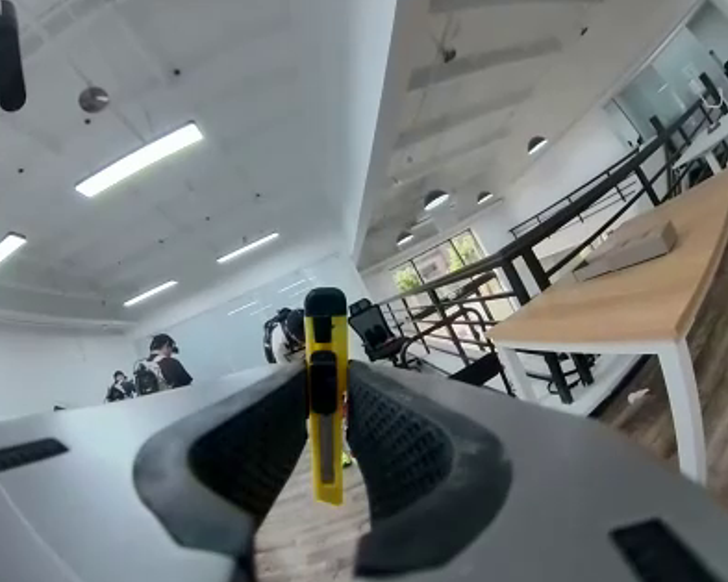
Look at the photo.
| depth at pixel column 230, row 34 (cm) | 159 |
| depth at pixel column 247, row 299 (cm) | 567 |
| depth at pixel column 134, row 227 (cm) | 362 |
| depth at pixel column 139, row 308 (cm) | 528 |
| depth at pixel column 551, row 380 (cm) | 151 |
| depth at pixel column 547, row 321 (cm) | 93 |
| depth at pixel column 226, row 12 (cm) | 137 |
